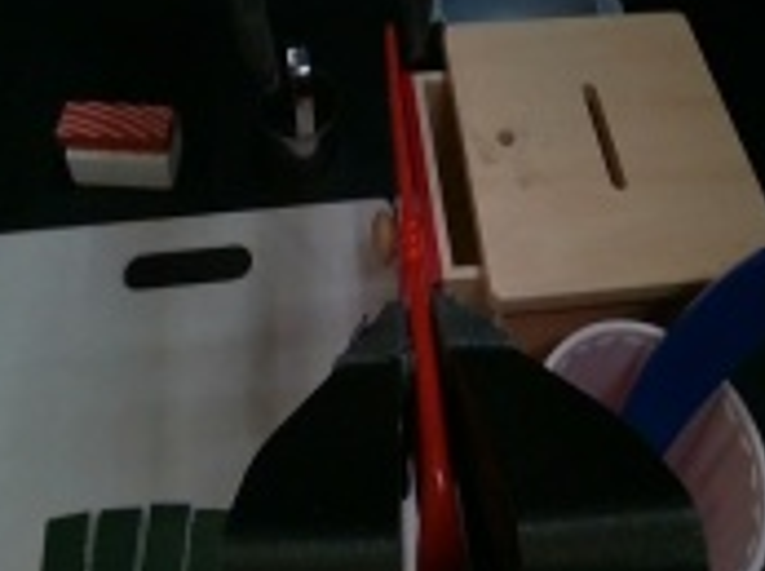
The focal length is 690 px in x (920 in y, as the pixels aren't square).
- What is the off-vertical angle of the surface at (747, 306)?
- 20°.
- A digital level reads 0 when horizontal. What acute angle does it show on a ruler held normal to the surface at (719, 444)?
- 15°.
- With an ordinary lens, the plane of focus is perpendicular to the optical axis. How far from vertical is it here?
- 54°.
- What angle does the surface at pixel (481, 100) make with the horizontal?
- 4°.
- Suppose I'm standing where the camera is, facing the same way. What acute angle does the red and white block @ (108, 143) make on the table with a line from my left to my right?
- 1°.
